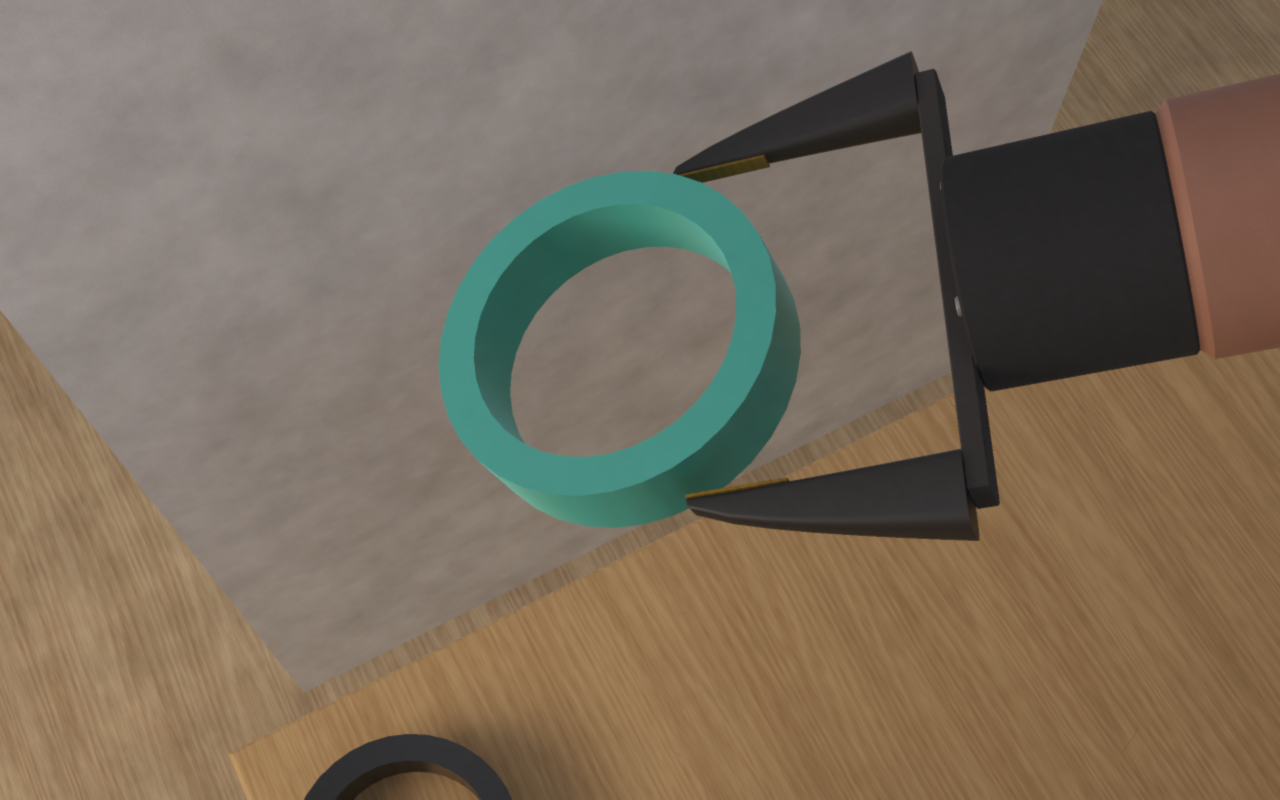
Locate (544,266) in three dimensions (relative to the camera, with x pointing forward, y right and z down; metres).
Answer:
(0.463, -0.027, -0.038)

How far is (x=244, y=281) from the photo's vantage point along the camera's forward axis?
32.49 inches

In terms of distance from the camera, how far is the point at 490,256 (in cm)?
45.6

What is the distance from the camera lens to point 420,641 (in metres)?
1.42

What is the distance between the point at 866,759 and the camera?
0.72m

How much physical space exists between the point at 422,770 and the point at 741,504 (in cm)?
35.8

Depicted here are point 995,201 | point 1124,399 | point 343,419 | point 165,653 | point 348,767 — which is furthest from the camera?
point 165,653

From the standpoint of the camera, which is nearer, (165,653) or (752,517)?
(752,517)

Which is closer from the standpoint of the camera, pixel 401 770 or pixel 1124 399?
pixel 401 770

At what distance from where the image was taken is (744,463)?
42.4cm

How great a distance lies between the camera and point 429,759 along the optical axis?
2.275 ft

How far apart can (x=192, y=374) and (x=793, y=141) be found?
1.709 feet

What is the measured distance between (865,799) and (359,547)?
57.4 cm

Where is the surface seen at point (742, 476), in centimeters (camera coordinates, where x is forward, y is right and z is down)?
(148.1, 9.4, 7.1)

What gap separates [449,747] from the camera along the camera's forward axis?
0.70 m

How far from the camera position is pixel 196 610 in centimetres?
143.1

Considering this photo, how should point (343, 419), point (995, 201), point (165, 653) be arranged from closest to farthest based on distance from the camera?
point (995, 201), point (343, 419), point (165, 653)

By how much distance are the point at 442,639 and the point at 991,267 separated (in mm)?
1097

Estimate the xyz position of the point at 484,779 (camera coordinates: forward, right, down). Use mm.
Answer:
(690, -67, 163)

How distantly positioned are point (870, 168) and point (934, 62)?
10.1 cm

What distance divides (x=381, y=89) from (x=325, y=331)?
0.653 ft

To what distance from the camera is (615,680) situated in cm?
73.2
